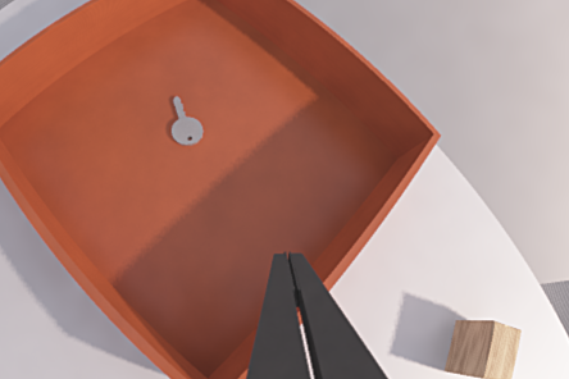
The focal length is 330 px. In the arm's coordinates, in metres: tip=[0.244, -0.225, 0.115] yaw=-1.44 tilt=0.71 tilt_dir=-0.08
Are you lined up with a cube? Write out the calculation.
Cube: pixel (483, 350)
Spot straight below the gripper: (229, 280)
Error right in the image: about 0.215 m
Error up in the image: about -0.077 m
Image right, in the arm's axes = (cos(yaw), sin(yaw)) = (cos(-1.44), sin(-1.44)) = (0.130, -0.991)
Image up, in the arm's axes = (-sin(yaw), cos(yaw)) = (0.991, 0.130)
Move = error right * image right + error up * image up = 0.215 * (0.130, -0.991) + (-0.077) * (0.991, 0.130) = (-0.048, -0.223) m
New position = tip + move = (0.244, -0.225) + (-0.048, -0.223) = (0.196, -0.448) m
Length of the move = sqrt((-0.048)^2 + (-0.223)^2) = 0.228 m
Lined up (within 0.02 m)? 0.228 >= 0.02, so no
